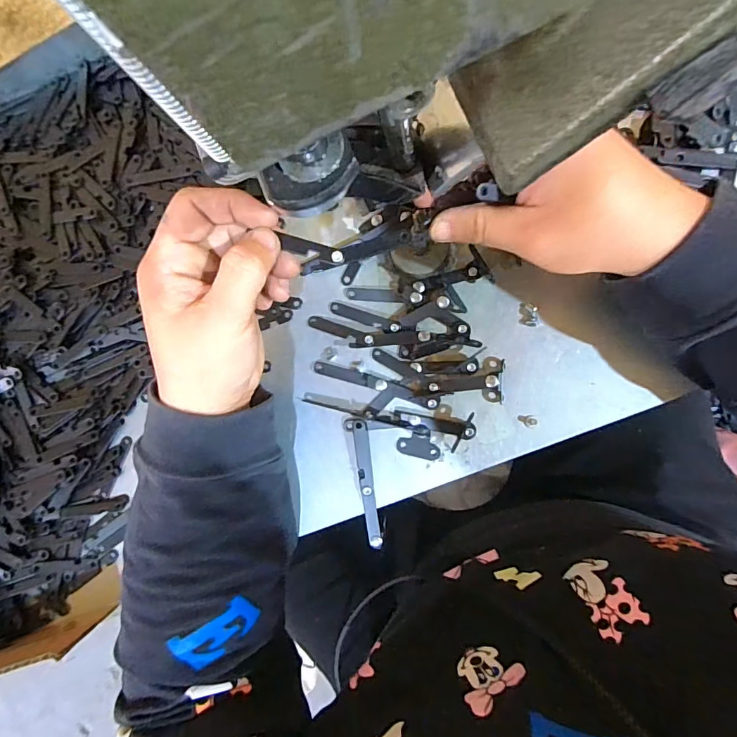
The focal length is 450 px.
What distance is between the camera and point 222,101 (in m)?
0.069

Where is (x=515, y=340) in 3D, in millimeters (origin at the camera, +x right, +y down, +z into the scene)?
(97, -19, 300)

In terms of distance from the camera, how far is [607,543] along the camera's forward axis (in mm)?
329

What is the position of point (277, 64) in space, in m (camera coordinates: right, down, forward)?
(-0.013, -0.045, 0.067)

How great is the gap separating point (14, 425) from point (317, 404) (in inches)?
9.20

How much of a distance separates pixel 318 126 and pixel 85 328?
0.333 meters

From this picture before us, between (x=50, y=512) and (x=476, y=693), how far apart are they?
0.324 meters

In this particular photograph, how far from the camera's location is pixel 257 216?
0.229m

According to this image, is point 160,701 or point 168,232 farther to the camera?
point 160,701

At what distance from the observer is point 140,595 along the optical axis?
0.257 meters

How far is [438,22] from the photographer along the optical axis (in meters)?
0.071

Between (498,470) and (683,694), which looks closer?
(683,694)

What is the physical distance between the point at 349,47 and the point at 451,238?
0.604ft

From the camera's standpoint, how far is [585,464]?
47.3 centimetres

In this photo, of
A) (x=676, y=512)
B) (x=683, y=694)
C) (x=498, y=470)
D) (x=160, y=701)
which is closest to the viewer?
(x=683, y=694)

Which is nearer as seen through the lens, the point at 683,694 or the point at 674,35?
the point at 674,35

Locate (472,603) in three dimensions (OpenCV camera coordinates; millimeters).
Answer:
(74, 169, 325)

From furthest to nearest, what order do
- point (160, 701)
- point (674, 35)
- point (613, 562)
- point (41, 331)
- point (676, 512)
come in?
point (676, 512), point (41, 331), point (613, 562), point (160, 701), point (674, 35)

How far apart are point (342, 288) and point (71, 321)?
0.208 metres

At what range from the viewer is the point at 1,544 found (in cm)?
34.5

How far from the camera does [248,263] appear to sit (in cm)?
20.9

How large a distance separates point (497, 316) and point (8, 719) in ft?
6.081

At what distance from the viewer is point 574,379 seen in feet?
0.955
